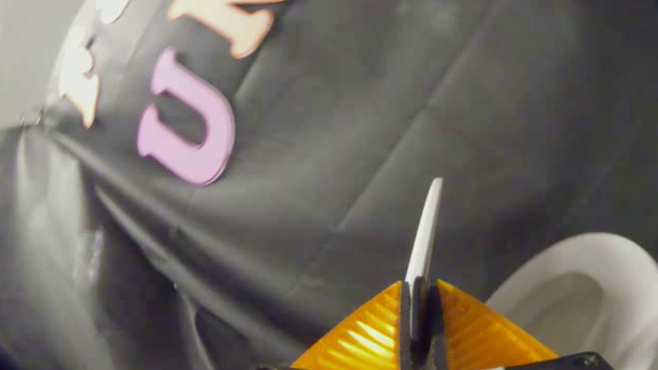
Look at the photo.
What's farther from the viewpoint: the point at (397, 208) or the point at (438, 83)?
the point at (397, 208)
How far is the point at (438, 83) from the point at (183, 50)?
about 64.3 centimetres
Depth of the point at (592, 62) from the viewer?
about 38.1 centimetres
Of the point at (183, 50) and the point at (594, 48), which has the smaller depth?
the point at (594, 48)
what is distance between the point at (397, 208) and the point at (594, 48)
about 47.0 centimetres
What's the depth to the point at (421, 203)?
about 55.9 centimetres
